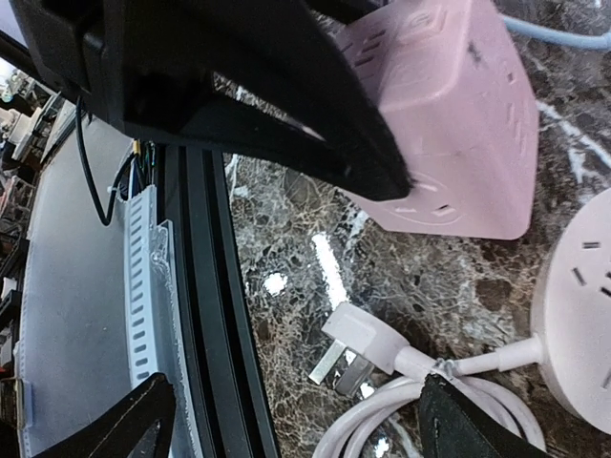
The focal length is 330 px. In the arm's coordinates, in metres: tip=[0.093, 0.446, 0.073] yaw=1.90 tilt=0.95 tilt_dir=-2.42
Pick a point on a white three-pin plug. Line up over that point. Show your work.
White three-pin plug: pixel (358, 348)
Going straight down, the gripper lands at: (347, 385)
Offset right in the image ≈ 0.012 m
Offset up in the image ≈ 0.016 m
Image right, in the arm's axes = (cos(yaw), sin(yaw)) = (cos(1.90), sin(1.90)) = (-0.323, 0.946)
Image up, in the arm's axes = (-sin(yaw), cos(yaw)) = (-0.946, -0.323)
Move = offset right × image right + offset up × image up = 0.012 × (-0.323, 0.946) + 0.016 × (-0.946, -0.323) = (-0.019, 0.006) m
Goal = tip + move = (0.093, 0.446) + (-0.019, 0.006) = (0.074, 0.452) m
Length of the move = √((-0.019)² + 0.006²) = 0.01992 m
Lined up to begin with (within 0.02 m)? 0.01992 < 0.02, so yes
